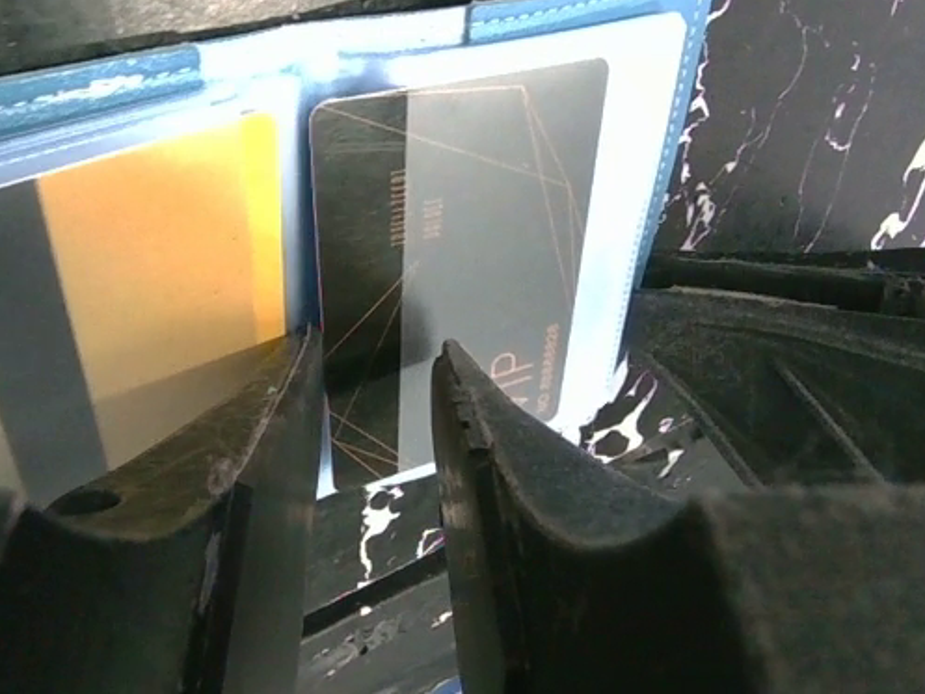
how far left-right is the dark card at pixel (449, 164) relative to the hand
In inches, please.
Right 0.5 inches
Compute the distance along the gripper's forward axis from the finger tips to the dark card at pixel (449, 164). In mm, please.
17 millimeters
